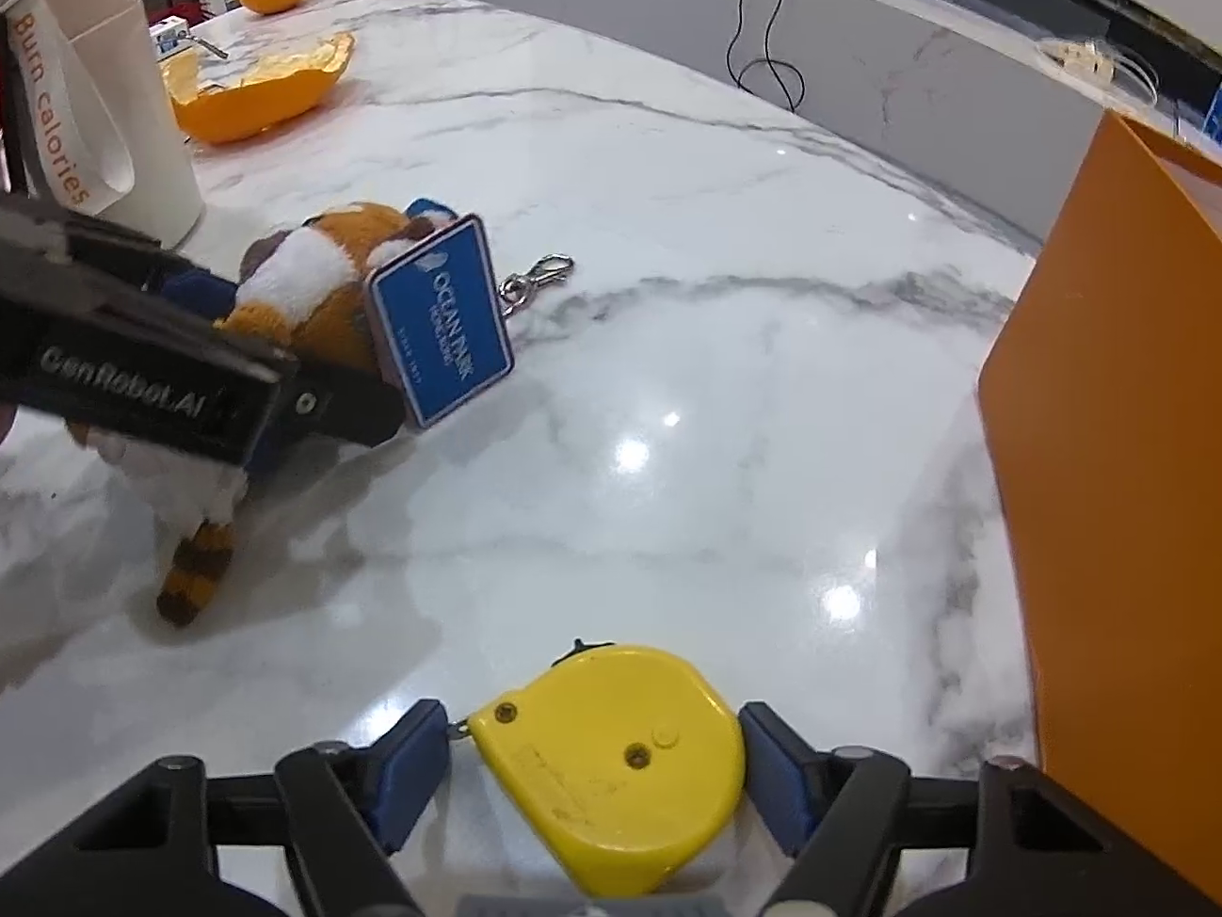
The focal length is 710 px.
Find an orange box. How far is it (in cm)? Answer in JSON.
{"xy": [1172, 480], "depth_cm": 11.5}
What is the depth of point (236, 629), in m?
0.178
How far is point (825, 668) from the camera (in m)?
0.173
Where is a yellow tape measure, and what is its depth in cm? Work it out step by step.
Pixel: (616, 764)
Opposite edges: (531, 827), (714, 690)
Span in the image = sqrt((714 - 531)^2 + (827 - 690)^2) = 229 px
True span ≈ 4.3 cm
Depth = focal length * true span / span in the image = 710 * 4.3 / 229 = 13.3 cm
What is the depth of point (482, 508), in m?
0.197
